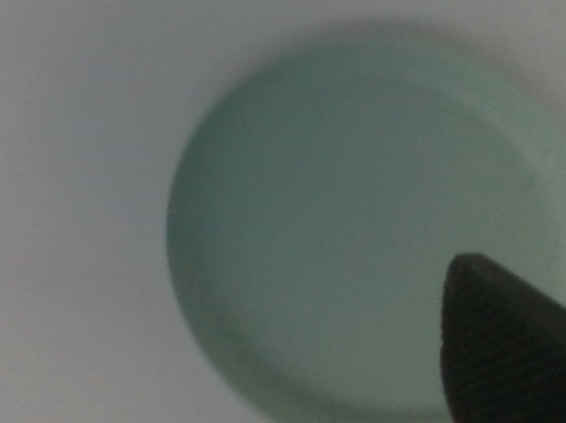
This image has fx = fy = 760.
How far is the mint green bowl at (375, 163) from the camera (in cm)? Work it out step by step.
Real size ≈ 18.7 cm
Edge pixels: (202, 349), (542, 110)
Size in pixels = √((542 - 202)² + (349 - 110)²) = 416 px
Depth = focal length · real size / size in pixels = 760 · 18.7 / 416 = 34.2 cm
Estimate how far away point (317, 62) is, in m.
0.360
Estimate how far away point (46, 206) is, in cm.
35.2
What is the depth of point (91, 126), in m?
0.361
